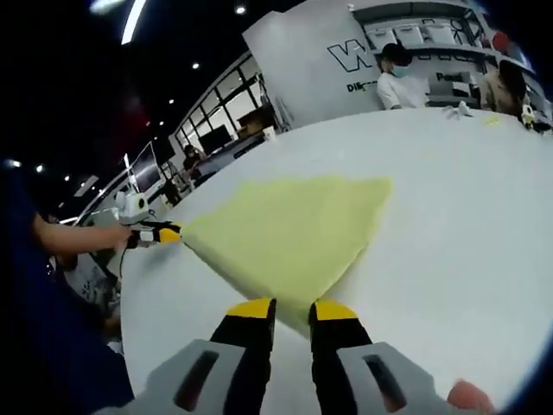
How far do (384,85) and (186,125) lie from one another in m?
6.002

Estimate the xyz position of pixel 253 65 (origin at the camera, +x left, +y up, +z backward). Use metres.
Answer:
(0.714, 3.193, -2.820)

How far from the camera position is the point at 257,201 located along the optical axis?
365 mm

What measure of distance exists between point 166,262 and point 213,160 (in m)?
2.566

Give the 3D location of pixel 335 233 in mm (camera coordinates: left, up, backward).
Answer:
(-52, -19, -192)

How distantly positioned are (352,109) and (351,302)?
2.793 m

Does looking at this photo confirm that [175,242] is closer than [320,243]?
No

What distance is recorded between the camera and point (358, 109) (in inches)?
85.19

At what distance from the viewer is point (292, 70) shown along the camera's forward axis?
209.5 cm

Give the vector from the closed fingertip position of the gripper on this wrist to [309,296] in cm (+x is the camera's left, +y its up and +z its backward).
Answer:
(-0.7, -1.1, -1.1)

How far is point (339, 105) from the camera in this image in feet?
7.430

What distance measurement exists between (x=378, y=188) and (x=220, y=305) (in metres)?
0.257

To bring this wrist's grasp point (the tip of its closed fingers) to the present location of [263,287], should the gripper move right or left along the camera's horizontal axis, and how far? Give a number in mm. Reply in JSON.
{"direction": "left", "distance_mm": 35}

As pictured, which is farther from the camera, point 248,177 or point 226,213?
point 248,177

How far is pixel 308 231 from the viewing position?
216 mm

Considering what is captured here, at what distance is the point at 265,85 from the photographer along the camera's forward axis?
7.677 ft

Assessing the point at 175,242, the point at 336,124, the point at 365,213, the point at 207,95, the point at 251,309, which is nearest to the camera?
the point at 251,309

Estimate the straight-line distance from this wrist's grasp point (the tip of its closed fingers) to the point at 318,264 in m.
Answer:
0.044

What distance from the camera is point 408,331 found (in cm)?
8.7

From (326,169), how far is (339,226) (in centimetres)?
19.5

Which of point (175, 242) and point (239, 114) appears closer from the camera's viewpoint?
point (175, 242)

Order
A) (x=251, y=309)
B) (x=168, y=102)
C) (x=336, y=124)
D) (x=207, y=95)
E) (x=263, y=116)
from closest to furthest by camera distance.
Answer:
1. (x=251, y=309)
2. (x=336, y=124)
3. (x=263, y=116)
4. (x=168, y=102)
5. (x=207, y=95)

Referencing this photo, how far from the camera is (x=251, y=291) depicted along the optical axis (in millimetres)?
178

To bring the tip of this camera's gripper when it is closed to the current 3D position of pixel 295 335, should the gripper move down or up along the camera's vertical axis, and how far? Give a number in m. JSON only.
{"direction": "down", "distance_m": 0.039}

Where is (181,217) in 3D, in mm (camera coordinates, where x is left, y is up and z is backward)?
(364, -4, -555)

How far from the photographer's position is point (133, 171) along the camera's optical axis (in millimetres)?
847

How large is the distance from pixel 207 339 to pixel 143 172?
3.578 ft
